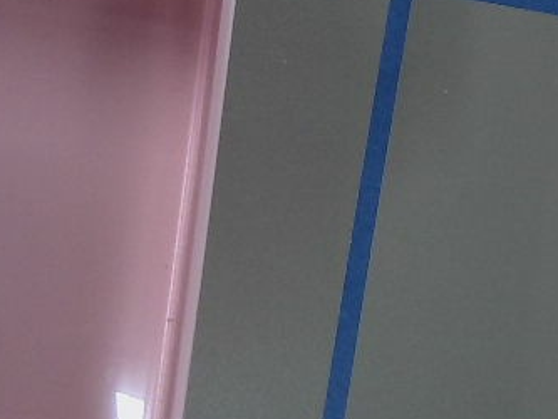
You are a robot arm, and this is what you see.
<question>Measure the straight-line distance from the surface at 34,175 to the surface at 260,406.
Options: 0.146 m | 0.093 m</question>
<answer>0.146 m</answer>
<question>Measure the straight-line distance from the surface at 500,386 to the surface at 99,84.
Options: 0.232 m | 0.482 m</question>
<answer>0.232 m</answer>
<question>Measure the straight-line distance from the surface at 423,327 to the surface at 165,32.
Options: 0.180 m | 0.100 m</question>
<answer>0.180 m</answer>
